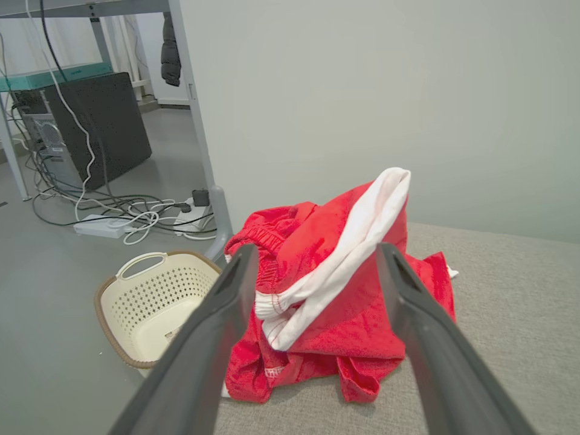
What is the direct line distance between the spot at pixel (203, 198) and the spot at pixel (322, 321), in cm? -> My estimate is 111 cm.
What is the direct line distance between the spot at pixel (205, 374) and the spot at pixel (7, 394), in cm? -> My estimate is 92 cm.
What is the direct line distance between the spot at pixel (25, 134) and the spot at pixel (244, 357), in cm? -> My estimate is 168 cm.
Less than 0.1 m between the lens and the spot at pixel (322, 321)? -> no
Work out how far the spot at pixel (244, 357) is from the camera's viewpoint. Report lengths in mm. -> Looks like 219 mm.
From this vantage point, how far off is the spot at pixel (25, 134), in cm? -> It's roughly 139 cm from the lens.
